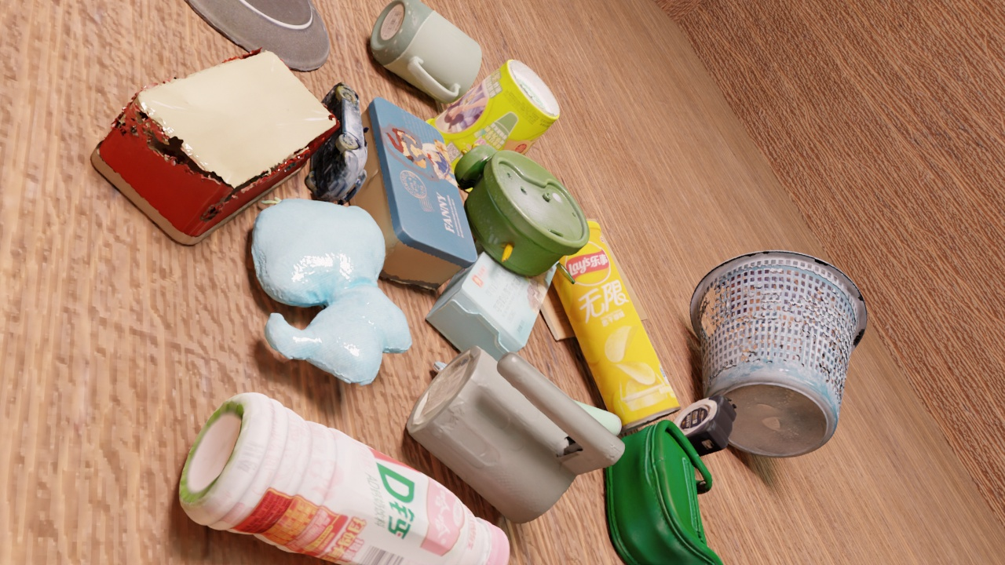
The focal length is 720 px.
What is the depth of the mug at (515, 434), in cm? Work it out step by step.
Edge pixels: (438, 371), (570, 485)
Real span ≈ 12.1 cm
Span in the image = √((570 − 438)² + (485 − 371)²) = 174 px
Distance = focal length × real span ÷ span in the image = 720 × 12.1 ÷ 174 = 50.1 cm
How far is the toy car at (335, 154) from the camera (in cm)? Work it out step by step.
Edge pixels: (353, 89), (328, 202)
Real span ≈ 9.8 cm
Span in the image = √((353 − 328)² + (202 − 89)²) = 116 px
Distance = focal length × real span ÷ span in the image = 720 × 9.8 ÷ 116 = 60.8 cm
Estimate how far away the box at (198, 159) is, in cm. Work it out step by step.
Edge pixels: (139, 209), (288, 67)
Real span ≈ 14.3 cm
Span in the image = √((288 − 139)² + (209 − 67)²) = 206 px
Distance = focal length × real span ÷ span in the image = 720 × 14.3 ÷ 206 = 50.0 cm
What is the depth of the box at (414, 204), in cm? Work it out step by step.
Edge pixels: (374, 97), (432, 287)
Real span ≈ 17.4 cm
Span in the image = √((432 − 374)² + (287 − 97)²) = 199 px
Distance = focal length × real span ÷ span in the image = 720 × 17.4 ÷ 199 = 63.0 cm
